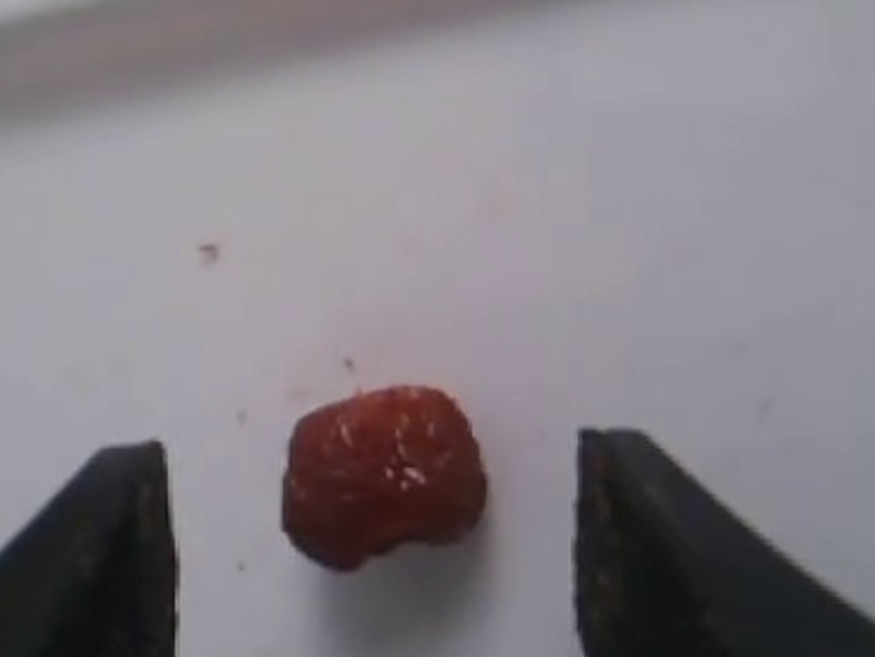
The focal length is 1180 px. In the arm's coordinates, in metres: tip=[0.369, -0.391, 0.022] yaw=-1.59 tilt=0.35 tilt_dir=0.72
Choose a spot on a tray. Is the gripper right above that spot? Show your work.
Tray: at (689, 118)
Where the gripper would land: (395, 482)
Offset right in the image ≈ 0.031 m
Offset up in the image ≈ 0.041 m
Image right, in the arm's axes = (cos(yaw), sin(yaw)) = (cos(-1.59), sin(-1.59)) = (-0.019, -1.000)
Image up, in the arm's axes = (-sin(yaw), cos(yaw)) = (1.000, -0.019)
Move = offset right × image right + offset up × image up = 0.031 × (-0.019, -1.000) + 0.041 × (1.000, -0.019) = (0.040, -0.032) m
New position = tip + move = (0.369, -0.391) + (0.040, -0.032) = (0.409, -0.423) m
Distance to move = √(0.040² + (-0.032)²) = 0.051 m
Lined up (within 0.02 m)? 0.051 ≥ 0.02, so no
